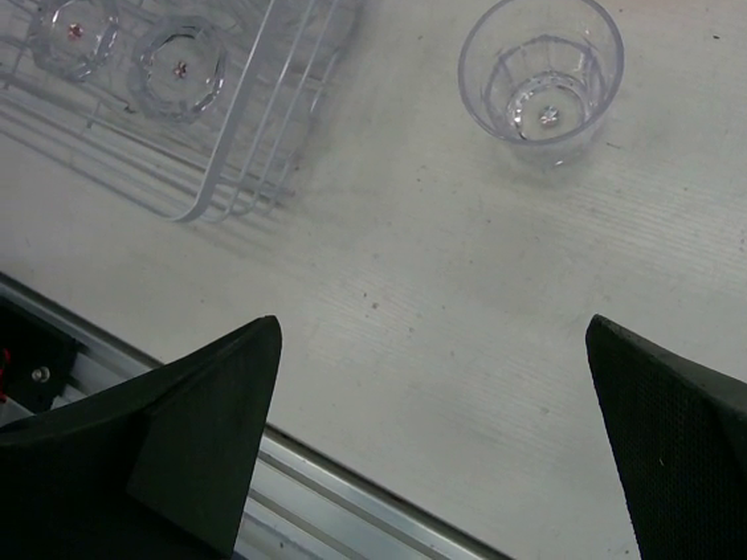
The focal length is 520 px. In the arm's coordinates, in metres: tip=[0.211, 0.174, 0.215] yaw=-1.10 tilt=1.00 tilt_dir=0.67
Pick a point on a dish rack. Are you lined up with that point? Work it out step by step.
Dish rack: pixel (213, 168)
Going straight down, the gripper lands at: (524, 306)
Error right in the image ≈ -0.153 m
Error up in the image ≈ 0.076 m
Image right, in the arm's axes = (cos(yaw), sin(yaw)) = (cos(-1.10), sin(-1.10)) = (0.454, -0.891)
Image up, in the arm's axes = (-sin(yaw), cos(yaw)) = (0.891, 0.454)
Move = error right · image right + error up · image up = -0.153 · (0.454, -0.891) + 0.076 · (0.891, 0.454) = (-0.002, 0.171) m
Goal = tip + move = (0.211, 0.174) + (-0.002, 0.171) = (0.209, 0.345) m
Length of the move = √((-0.002)² + 0.171²) = 0.171 m
Lined up (within 0.02 m)? 0.171 ≥ 0.02, so no
